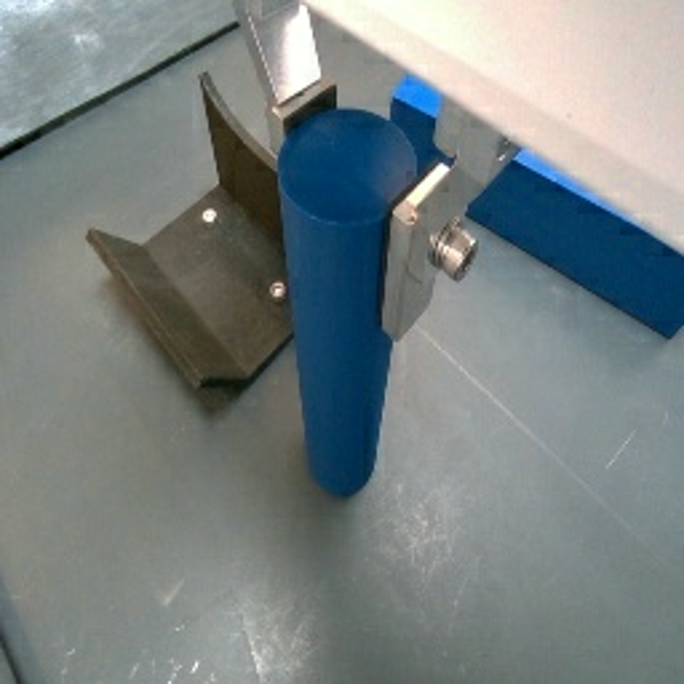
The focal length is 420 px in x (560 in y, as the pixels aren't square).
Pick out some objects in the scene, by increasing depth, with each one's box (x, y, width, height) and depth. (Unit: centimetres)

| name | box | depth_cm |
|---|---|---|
| dark metal bracket | [88, 75, 203, 312] | 28.4 |
| blue rectangular block | [390, 77, 294, 260] | 28.9 |

